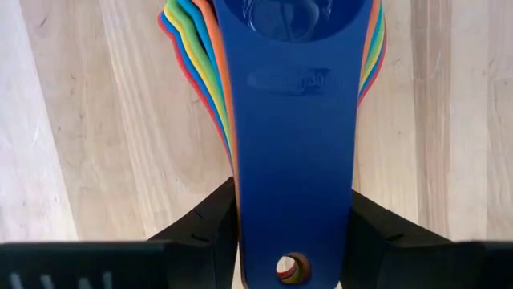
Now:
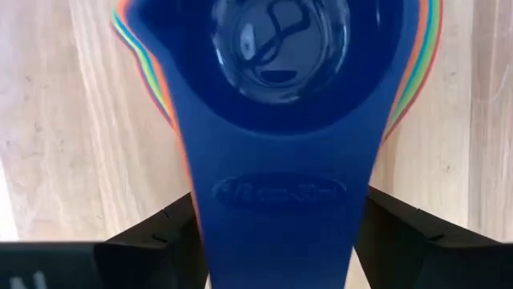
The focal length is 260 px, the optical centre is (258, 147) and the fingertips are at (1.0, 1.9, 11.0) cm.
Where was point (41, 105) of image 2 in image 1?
[83, 97]
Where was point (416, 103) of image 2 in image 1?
[375, 82]
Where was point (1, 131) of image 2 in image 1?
[53, 119]
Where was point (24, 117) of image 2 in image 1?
[70, 107]
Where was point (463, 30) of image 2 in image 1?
[404, 26]
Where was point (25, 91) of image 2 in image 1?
[70, 88]
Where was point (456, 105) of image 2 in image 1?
[402, 83]
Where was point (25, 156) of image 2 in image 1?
[72, 138]
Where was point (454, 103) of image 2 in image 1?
[401, 81]
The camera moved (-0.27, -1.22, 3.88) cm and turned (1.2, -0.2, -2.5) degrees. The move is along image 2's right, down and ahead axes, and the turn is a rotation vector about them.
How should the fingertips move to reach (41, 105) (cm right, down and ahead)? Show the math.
In image 1: (83, 97)
Lens distortion: small
Without the rotation = (83, 97) rotated by (-1.2, 0.2, 2.5) degrees = (87, 95)
Shift in x = 87 - 41 = 46 px
Pixels from centre = 87 - 258 = -171 px
Depth = (focal length * move right - pixels from centre * move ahead) / shift = (260 * (-0.27) - (-171) * 3.88) / 46 = (-70.2 - (-663.48)) / 46 = 593.28 / 46 = 12.9 cm
Right of the camera = (x - centre x) * depth / focal length = (41 - 258) * 12.9 / 260 = -10.8 cm
Down from the camera = (y - centre y) * depth / focal length = (105 - 147) * 12.9 / 260 = -2.1 cm
Offset = (right, down, depth) - fingertips = (-10.8, -2.1, 12.9) - (1.0, 1.9, 11.0) = (-11.8, -4.0, 1.9) cm
Between the fingers? no
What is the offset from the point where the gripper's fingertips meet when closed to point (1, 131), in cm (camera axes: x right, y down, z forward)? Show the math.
In image 1: (53, 119)
Lens distortion: small
Without the rotation = (53, 119) rotated by (-1.2, 0.2, 2.5) degrees = (56, 116)
Shift in x = 56 - 1 = 55 px
Pixels from centre = 56 - 258 = -202 px
Depth = (focal length * move right - pixels from centre * move ahead) / shift = (260 * (-0.27) - (-202) * 3.88) / 55 = (-70.2 - (-783.76)) / 55 = 713.56 / 55 = 13.0 cm
Right of the camera: about -13.0 cm
Down from the camera: about -0.8 cm
Offset = (right, down, depth) - fingertips = (-13.0, -0.8, 13.0) - (1.0, 1.9, 11.0) = (-14.0, -2.7, 2.0) cm
Between the fingers? no
